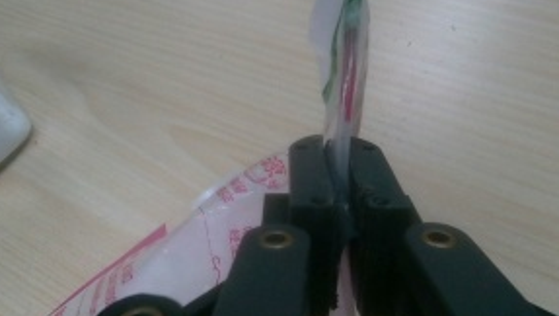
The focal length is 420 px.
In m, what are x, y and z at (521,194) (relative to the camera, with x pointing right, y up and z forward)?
(0.122, -0.018, 0.211)

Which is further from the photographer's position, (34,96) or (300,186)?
(34,96)

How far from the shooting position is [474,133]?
0.238 m

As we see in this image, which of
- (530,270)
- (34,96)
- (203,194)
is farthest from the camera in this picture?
(34,96)

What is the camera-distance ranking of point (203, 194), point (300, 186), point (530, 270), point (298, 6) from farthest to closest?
point (298, 6) > point (203, 194) > point (530, 270) > point (300, 186)

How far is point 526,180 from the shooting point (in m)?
0.216

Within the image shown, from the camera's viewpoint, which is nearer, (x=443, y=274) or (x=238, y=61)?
(x=443, y=274)

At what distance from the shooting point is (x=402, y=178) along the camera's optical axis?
22.1cm

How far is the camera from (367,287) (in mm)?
77

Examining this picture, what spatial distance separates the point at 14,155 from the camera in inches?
9.58

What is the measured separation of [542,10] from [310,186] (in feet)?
1.068

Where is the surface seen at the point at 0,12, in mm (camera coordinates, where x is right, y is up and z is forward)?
(-229, 119, 347)

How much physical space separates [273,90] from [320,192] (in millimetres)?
195

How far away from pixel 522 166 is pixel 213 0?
258 mm

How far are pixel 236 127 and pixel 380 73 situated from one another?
0.339ft

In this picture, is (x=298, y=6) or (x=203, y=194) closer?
(x=203, y=194)

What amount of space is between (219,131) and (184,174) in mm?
35

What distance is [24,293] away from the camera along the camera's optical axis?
0.191m

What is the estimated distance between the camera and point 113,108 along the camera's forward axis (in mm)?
265

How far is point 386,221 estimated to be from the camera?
0.074 meters

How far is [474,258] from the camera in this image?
6.3 cm

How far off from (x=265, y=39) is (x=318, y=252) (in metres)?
0.251

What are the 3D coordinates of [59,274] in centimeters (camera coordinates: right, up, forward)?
(-10.0, -5.2, 19.6)
